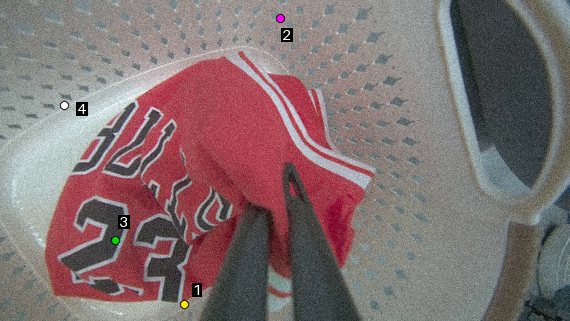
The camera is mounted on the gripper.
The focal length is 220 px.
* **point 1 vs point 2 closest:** point 2
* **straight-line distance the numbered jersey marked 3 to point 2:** 17.4 cm
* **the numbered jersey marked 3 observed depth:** 13.7 cm
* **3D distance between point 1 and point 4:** 17.9 cm
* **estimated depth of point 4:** 14.0 cm
